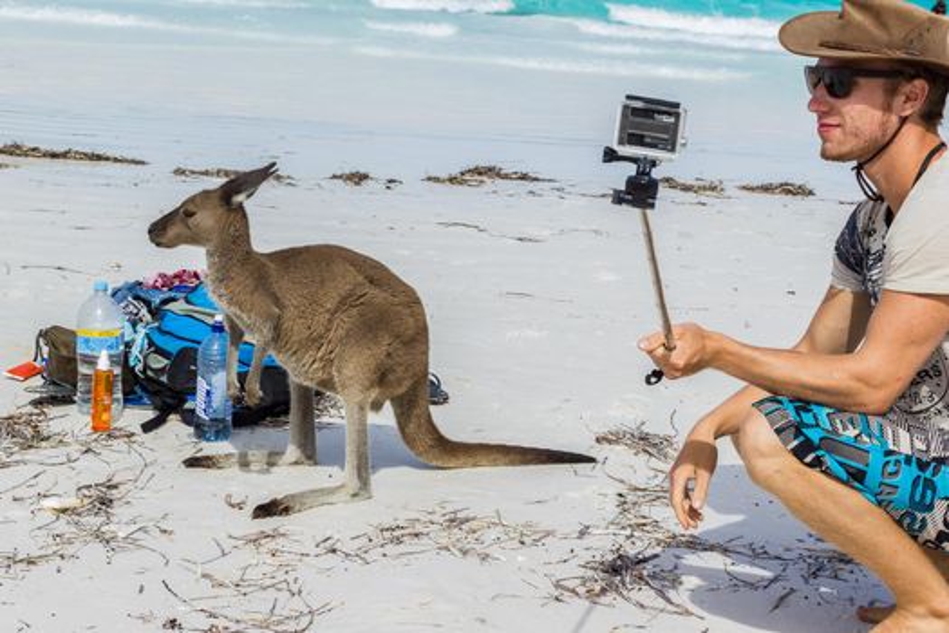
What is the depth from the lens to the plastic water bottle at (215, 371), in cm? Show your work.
Opposite edges: (216, 315), (216, 442)
Physical size parallel to the image plane: about 36.8 cm
Size in pixels = 442 - 315 = 127 px
Focal length: about 1250 px
Distance = focal length * physical size / size in pixels = 1250 * 36.8 / 127 = 362.2 cm
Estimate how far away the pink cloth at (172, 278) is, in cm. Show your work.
Opposite edges: (141, 283), (202, 275)
Physical size parallel to the image plane: about 21.3 cm
Size in pixels = sqrt((202 - 141)^2 + (283 - 275)^2) = 62 px
Distance = focal length * physical size / size in pixels = 1250 * 21.3 / 62 = 429.4 cm
